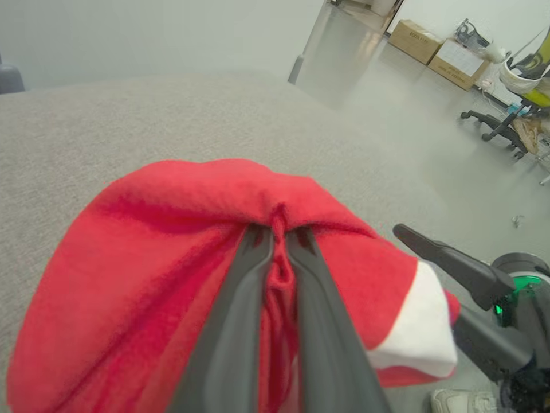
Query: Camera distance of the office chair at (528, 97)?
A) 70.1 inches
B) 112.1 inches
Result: A) 70.1 inches
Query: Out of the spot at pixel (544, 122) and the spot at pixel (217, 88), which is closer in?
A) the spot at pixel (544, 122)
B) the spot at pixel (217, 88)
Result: B) the spot at pixel (217, 88)
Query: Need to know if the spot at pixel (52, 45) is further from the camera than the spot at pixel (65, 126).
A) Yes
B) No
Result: A) Yes
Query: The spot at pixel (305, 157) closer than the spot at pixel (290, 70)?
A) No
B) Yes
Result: B) Yes
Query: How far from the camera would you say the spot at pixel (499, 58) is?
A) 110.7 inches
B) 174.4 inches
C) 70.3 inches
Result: A) 110.7 inches
